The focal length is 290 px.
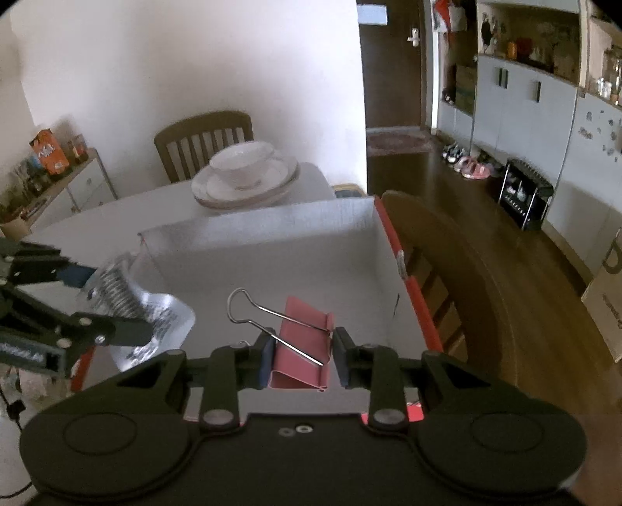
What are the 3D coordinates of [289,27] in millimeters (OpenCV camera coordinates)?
(-67, -938, 859)

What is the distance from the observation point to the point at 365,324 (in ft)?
1.010

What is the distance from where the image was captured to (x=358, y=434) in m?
0.052

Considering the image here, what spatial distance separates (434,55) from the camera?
2.018m

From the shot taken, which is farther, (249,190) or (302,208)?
(249,190)

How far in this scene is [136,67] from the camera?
0.854 metres

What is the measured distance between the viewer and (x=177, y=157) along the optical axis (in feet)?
3.814

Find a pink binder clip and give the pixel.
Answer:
(301, 343)

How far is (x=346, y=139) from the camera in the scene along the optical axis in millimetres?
1240

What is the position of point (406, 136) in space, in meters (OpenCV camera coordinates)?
(1.008, -1.300, 2.595)

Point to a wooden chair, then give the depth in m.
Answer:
(447, 280), 0.373 m

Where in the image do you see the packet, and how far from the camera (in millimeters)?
(156,319), 165 millimeters

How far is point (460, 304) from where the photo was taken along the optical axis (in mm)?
337

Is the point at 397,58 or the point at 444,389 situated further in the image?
the point at 397,58

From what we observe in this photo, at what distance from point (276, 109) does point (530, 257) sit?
1.547m

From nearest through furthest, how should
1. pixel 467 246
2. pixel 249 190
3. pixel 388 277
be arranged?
pixel 388 277 < pixel 467 246 < pixel 249 190

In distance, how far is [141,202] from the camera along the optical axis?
59.6 centimetres

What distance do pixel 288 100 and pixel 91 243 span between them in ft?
3.147

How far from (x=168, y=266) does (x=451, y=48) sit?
2.978 m

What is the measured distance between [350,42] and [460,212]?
4.083 feet
